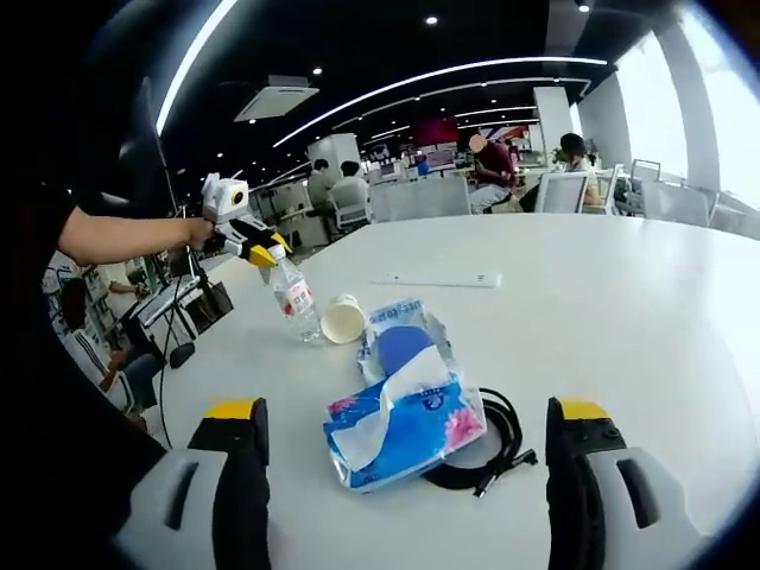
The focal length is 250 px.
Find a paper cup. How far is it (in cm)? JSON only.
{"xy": [340, 318], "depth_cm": 40.3}
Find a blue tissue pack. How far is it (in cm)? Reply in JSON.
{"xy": [404, 430], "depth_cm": 20.0}
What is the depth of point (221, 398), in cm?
32.7
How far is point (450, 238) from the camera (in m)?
0.813
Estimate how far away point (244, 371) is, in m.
0.391
